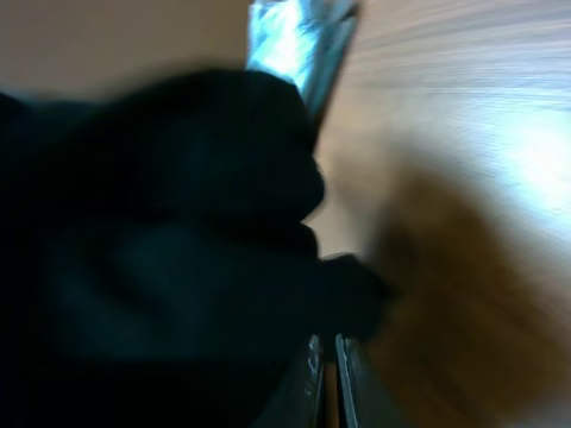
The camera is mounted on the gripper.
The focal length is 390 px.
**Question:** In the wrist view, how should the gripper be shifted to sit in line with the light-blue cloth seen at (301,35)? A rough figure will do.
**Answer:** 5 cm to the left and 7 cm up

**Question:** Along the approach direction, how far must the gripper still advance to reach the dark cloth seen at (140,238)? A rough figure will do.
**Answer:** ~8 cm

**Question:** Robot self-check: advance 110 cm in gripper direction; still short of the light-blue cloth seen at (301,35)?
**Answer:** no

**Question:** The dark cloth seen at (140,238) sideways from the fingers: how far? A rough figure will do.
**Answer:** 9 cm to the left

